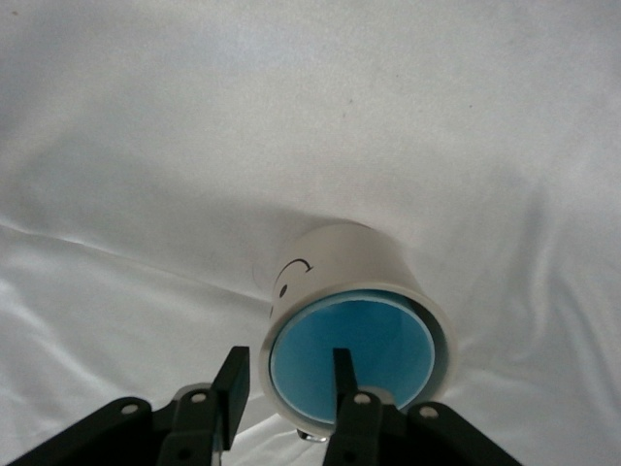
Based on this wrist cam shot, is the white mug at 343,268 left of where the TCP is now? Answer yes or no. no
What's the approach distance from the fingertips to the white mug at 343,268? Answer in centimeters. 1.7 cm
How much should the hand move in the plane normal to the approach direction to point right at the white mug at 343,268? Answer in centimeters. right by 2.4 cm, then up by 4.6 cm
